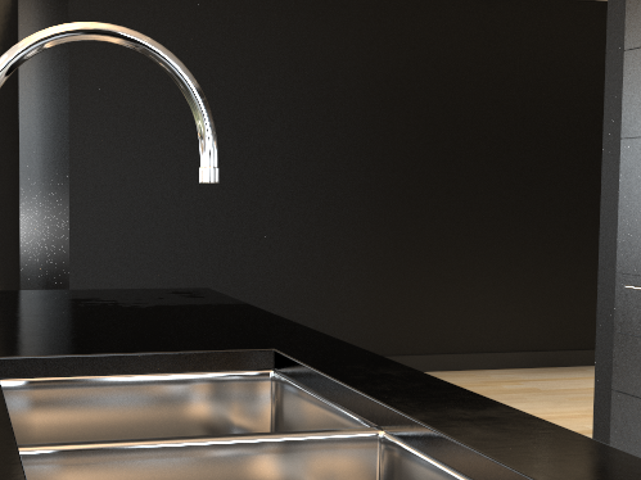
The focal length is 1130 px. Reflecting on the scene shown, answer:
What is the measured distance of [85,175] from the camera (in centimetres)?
743

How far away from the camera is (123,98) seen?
7.48 metres

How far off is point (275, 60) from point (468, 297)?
2.22 metres

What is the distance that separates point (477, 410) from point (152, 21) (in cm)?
658

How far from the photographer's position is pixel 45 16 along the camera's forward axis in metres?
7.59

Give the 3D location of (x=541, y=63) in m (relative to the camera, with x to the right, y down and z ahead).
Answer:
(1.61, -1.29, 8.44)

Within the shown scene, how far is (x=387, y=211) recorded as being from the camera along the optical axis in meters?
8.11

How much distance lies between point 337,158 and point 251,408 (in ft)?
20.7

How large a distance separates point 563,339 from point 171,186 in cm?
320

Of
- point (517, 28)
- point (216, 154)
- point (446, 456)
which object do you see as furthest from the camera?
point (517, 28)

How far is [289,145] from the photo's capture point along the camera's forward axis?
25.8 ft

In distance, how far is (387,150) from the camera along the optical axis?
8087 millimetres

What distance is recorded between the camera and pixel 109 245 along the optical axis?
749 centimetres

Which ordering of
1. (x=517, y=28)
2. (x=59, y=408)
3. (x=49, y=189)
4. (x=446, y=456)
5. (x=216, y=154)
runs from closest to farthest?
(x=446, y=456) → (x=216, y=154) → (x=59, y=408) → (x=49, y=189) → (x=517, y=28)

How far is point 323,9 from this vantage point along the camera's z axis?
789 cm

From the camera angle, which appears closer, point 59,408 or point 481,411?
point 481,411

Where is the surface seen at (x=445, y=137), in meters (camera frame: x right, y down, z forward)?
(0.89, -0.73, 8.22)

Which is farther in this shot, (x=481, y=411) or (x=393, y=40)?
(x=393, y=40)

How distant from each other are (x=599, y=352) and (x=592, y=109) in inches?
167

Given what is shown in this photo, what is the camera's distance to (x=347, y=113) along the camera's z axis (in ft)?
26.2

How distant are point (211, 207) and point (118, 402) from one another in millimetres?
6069

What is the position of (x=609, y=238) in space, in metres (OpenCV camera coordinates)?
(1.16, -0.01, 4.63)

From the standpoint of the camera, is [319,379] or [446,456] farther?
[319,379]
